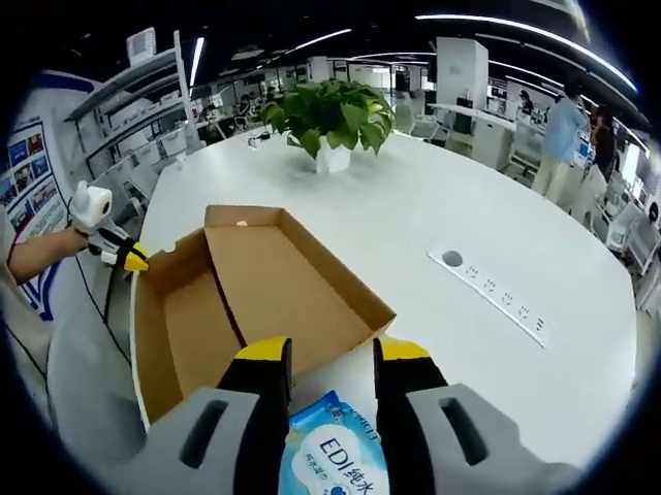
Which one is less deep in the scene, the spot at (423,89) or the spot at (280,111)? I'd say the spot at (280,111).
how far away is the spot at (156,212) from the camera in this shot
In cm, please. The depth is 61cm.
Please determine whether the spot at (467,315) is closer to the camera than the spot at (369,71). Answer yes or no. yes
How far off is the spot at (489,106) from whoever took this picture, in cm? Close to 318cm.
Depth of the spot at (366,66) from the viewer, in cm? I'd say 442cm.
